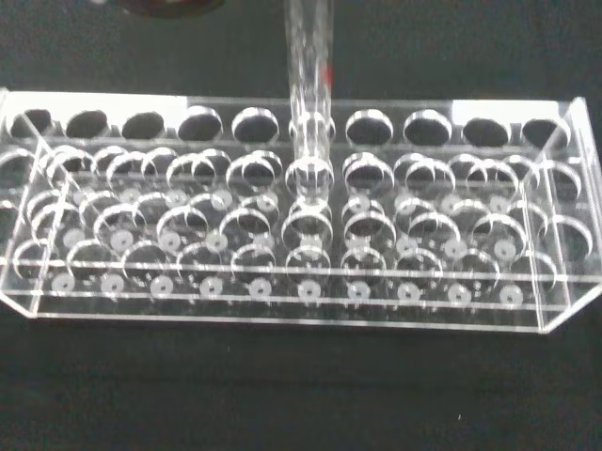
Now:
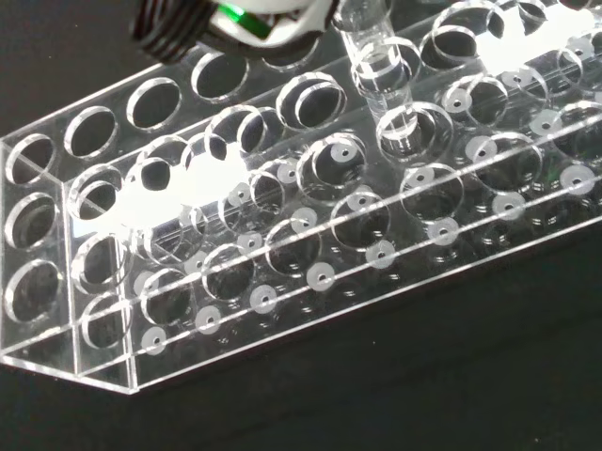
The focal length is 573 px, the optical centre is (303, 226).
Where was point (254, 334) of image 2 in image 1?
[143, 308]
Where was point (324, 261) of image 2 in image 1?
[218, 277]
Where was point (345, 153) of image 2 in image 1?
[268, 202]
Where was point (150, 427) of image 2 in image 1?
[34, 349]
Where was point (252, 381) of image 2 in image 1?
[129, 344]
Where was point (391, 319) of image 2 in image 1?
[248, 338]
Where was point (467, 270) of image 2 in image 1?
[316, 325]
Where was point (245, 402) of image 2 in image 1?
[116, 357]
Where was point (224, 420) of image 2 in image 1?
[95, 365]
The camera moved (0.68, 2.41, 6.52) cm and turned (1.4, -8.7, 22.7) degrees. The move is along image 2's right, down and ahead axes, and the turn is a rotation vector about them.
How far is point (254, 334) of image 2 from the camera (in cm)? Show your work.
Same point in image 1: (143, 308)
Lens distortion: small
With the camera's turn undone = (143, 308) rotated by (-1.4, 8.7, -22.7) degrees = (276, 357)
Parallax in y = 357 − 334 = 23 px
Pixels from centre = 357 − 226 = 131 px
Depth = (focal length × move down − pixels from centre × move ahead) / parallax = (573 × 2.41 − 131 × 6.52) / 23 = (1380.93 − 854.12) / 23 = 526.81 / 23 = 22.9 cm
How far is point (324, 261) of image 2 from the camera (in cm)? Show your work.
Same point in image 1: (218, 277)
Lens distortion: small
With the camera's turn undone = (218, 277) rotated by (-1.4, 8.7, -22.7) degrees = (332, 302)
Parallax in y = 302 − 261 = 41 px
Pixels from centre = 302 − 226 = 76 px
Depth = (focal length × move down − pixels from centre × move ahead) / parallax = (573 × 2.41 − 76 × 6.52) / 41 = (1380.93 − 495.52) / 41 = 885.41 / 41 = 21.6 cm
